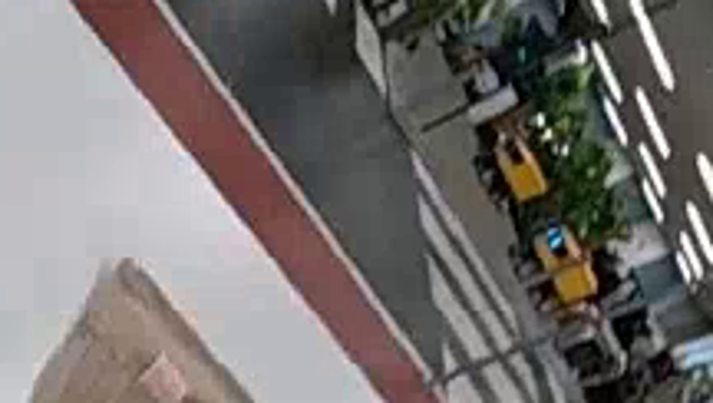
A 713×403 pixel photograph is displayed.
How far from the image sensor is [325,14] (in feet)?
20.382

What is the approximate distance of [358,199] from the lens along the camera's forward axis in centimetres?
439.3

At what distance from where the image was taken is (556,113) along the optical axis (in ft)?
37.069

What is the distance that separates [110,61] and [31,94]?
113 millimetres

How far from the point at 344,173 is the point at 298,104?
0.512m

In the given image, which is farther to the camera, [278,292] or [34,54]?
[278,292]

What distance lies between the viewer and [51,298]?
1.113 feet

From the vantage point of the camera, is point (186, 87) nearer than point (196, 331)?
No

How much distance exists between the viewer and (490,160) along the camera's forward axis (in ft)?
32.378

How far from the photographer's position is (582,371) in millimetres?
7965

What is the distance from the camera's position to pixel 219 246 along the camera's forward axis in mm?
529

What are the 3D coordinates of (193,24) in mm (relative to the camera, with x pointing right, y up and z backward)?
(-754, 810, -3239)

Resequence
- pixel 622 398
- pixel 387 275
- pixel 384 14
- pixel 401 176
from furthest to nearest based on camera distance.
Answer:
pixel 384 14
pixel 622 398
pixel 401 176
pixel 387 275

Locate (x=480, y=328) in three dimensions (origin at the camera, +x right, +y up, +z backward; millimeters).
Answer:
(949, -1005, -5771)

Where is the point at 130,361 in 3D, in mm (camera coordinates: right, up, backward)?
(-121, -86, -367)

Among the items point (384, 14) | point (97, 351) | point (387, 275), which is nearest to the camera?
point (97, 351)

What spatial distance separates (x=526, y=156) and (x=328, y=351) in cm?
941.6

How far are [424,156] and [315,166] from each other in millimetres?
3263

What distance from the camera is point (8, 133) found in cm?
36.8

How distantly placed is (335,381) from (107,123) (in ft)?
0.951

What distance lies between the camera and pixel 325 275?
3270mm

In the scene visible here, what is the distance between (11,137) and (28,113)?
1.10 inches

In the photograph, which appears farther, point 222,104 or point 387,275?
point 387,275
